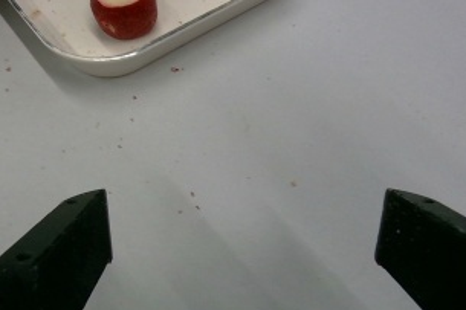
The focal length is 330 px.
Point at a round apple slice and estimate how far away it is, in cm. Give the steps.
Location: (127, 17)
Endpoints: (95, 19), (156, 19)
Span in pixels = 156 − 95 = 61 px
Physical span ≈ 2.8 cm
Depth = focal length × physical span ÷ span in pixels = 330 × 2.8 ÷ 61 = 15.1 cm
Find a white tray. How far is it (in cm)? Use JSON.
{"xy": [60, 19], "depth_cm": 16.6}
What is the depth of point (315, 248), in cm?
13.5
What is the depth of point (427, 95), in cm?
17.2
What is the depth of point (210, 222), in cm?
13.5
